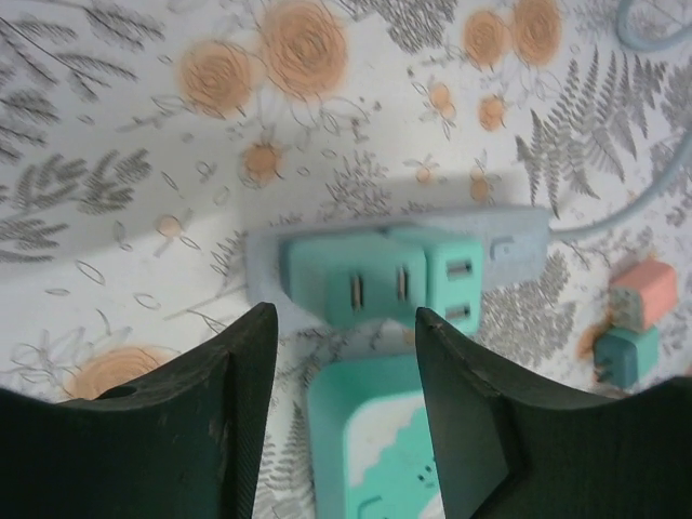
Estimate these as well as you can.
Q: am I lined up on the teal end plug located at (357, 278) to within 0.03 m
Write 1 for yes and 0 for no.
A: 1
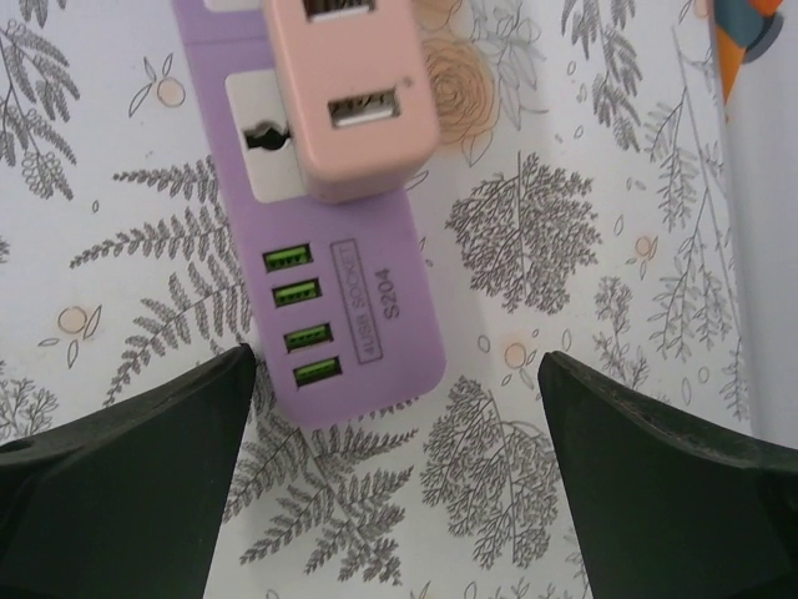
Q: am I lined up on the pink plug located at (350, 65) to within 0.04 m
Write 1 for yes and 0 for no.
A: 0
